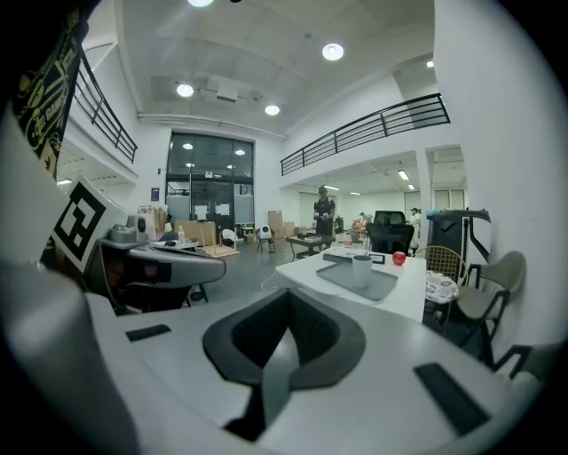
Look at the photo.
> Estimate the distance from the camera to the cup located at 360,271. Report lengths in centimeters. Leave out the unit.
46
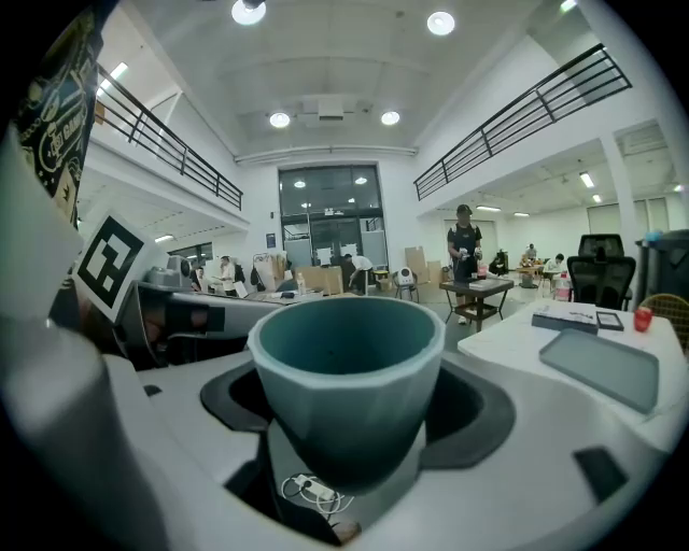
> Estimate the distance from the camera to the point at 320,125. Report lengths in centimeters. Leave out the unit.
375
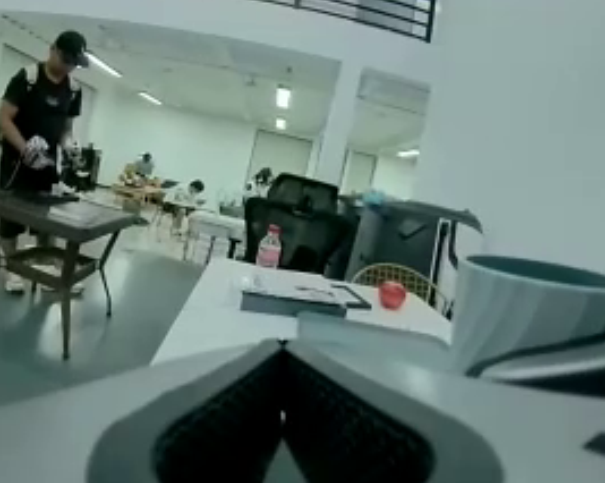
> Estimate the distance from the camera to the point at 60,268. Report lengths in centimeters. Leave out the unit.
153
